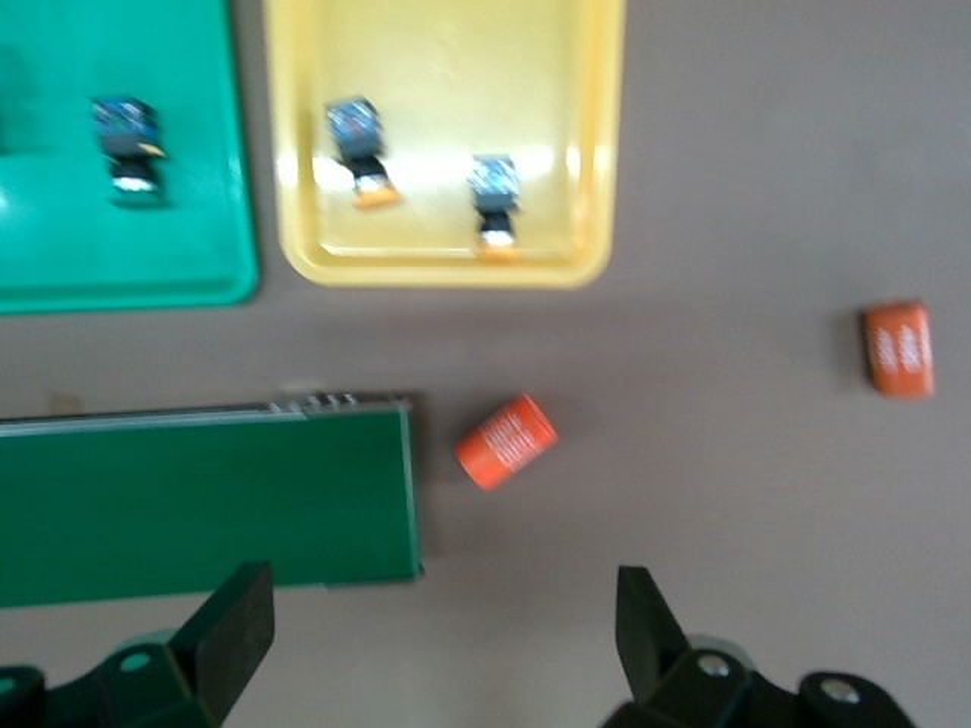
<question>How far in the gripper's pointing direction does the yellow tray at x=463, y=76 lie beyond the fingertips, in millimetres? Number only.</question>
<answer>340</answer>
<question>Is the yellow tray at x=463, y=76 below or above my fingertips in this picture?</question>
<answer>above</answer>
